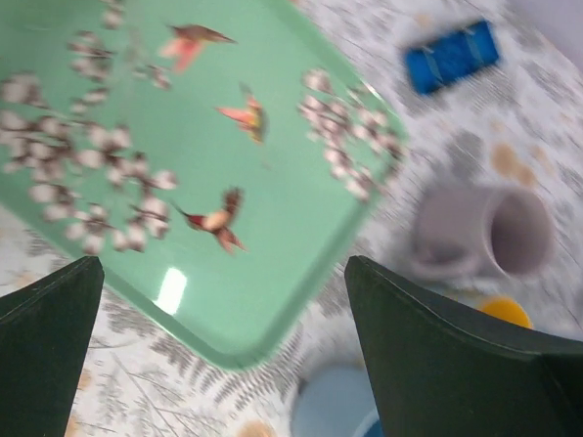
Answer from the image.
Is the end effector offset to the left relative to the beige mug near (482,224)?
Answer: yes
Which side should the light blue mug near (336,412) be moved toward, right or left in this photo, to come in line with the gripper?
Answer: left
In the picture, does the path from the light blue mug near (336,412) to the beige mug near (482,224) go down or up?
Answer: up
